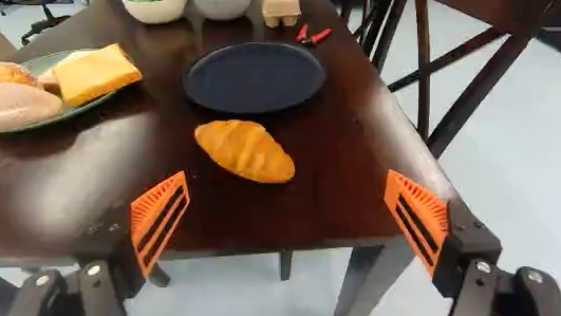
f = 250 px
10cm of clearance, enough for the croissant?
[A] No [B] Yes
-> B
How much distance separates the camera from the dark table?
[A] 53.6cm [B] 27.9cm
-> B
Depth reading at the croissant?
[A] 17.4cm [B] 45.8cm [C] 74.2cm [D] 28.3cm
-> D
